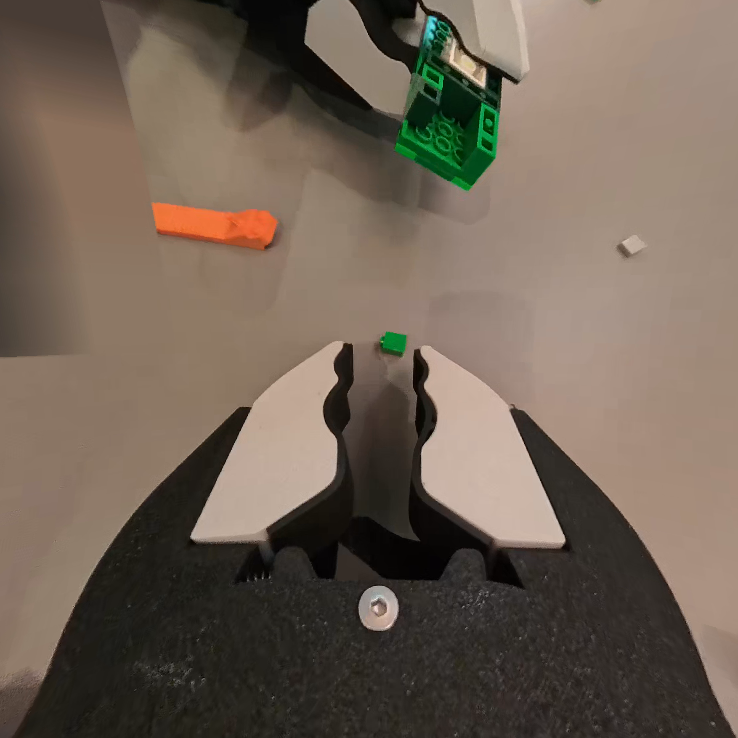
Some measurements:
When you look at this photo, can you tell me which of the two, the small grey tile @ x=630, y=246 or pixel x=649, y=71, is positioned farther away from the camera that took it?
pixel x=649, y=71
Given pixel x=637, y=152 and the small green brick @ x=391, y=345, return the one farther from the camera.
pixel x=637, y=152
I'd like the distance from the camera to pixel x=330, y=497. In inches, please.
roughly 2.7 in
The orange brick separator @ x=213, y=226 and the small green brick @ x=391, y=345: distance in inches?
roughly 4.5 in
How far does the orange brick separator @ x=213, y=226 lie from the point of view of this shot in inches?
roughly 7.1 in
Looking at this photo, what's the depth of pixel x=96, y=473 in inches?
roughly 6.2 in
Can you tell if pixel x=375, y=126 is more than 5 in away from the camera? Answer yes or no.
yes
